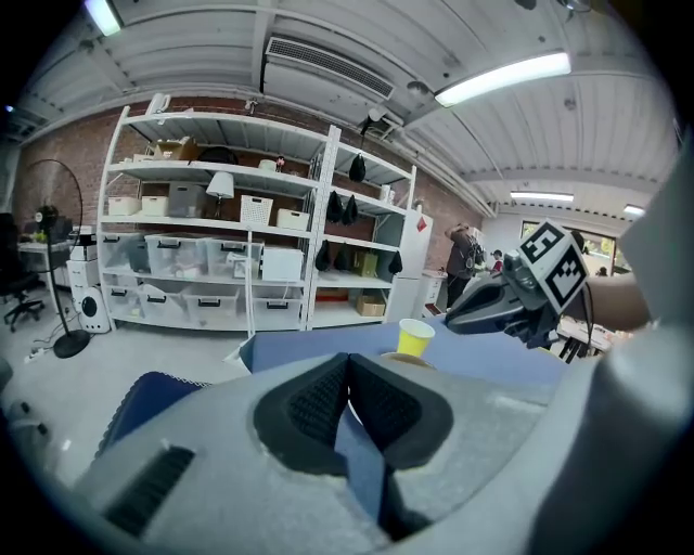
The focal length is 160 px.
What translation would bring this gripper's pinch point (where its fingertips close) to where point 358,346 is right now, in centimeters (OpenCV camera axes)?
(1.6, 11.1, 23.9)

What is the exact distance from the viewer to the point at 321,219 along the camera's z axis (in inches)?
51.86

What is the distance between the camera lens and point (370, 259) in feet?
6.374

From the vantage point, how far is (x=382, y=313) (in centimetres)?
194.9

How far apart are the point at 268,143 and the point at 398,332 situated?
75.28 inches

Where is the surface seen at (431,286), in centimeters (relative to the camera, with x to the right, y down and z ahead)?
(130.5, 21.0, 240.5)

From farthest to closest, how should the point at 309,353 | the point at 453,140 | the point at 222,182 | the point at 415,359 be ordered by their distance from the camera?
1. the point at 453,140
2. the point at 222,182
3. the point at 309,353
4. the point at 415,359

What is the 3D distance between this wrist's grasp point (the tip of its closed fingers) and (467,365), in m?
0.376

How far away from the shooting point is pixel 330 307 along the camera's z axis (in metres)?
1.962

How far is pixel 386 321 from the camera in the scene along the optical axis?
194.8cm

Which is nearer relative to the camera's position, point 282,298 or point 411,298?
point 282,298

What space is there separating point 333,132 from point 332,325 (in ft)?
5.963

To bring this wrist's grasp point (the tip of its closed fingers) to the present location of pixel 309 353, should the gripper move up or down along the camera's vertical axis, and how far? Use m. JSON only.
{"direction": "down", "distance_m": 0.103}

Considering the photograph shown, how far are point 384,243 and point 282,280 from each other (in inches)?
54.03

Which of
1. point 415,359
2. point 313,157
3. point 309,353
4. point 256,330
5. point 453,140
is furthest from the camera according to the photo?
point 453,140

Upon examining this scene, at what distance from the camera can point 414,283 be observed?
2121 mm

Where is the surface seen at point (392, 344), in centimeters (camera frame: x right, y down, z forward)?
(10.9, 17.4, 37.7)

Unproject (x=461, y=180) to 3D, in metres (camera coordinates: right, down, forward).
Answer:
(2.069, -1.697, 2.399)

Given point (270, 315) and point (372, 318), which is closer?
point (270, 315)

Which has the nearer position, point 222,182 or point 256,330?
point 222,182

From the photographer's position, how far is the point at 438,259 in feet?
10.645

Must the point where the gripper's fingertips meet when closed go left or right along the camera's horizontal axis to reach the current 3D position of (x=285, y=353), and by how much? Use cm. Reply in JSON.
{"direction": "left", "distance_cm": 12.4}

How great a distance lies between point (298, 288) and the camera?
137.6cm

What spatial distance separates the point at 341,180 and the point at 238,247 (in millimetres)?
1534

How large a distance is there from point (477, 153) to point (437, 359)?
3.423 m

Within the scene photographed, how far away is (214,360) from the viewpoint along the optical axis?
94.9cm

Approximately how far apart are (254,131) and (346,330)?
1718 mm
